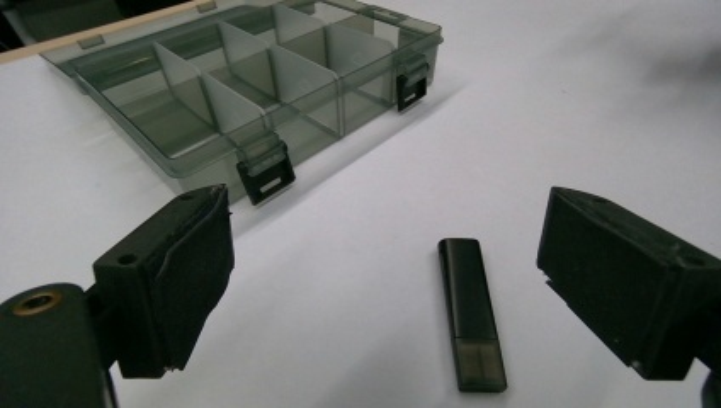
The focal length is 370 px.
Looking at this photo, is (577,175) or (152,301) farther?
(577,175)

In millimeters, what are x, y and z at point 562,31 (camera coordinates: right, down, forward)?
(192, -163, 345)

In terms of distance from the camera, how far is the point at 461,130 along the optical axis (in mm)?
235

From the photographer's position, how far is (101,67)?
0.739ft

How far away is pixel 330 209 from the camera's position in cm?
18.7

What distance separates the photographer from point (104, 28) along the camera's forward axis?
41.6cm

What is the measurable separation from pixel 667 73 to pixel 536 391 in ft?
0.957

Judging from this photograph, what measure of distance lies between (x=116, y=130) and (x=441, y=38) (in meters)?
0.225

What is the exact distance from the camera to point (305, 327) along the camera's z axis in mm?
143

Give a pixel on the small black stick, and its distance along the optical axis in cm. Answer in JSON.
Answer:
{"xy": [470, 311], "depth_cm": 13.8}

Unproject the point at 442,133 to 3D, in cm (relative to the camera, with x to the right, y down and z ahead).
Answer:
(5.3, -4.4, 23.2)

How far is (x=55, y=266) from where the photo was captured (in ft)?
0.542

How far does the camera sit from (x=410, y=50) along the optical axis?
22.8 centimetres

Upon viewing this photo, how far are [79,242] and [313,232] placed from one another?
0.370 feet

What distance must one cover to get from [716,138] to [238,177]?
28.5cm

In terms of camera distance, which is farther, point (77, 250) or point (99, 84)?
point (99, 84)

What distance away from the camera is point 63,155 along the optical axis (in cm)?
22.6

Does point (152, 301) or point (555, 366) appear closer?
point (152, 301)
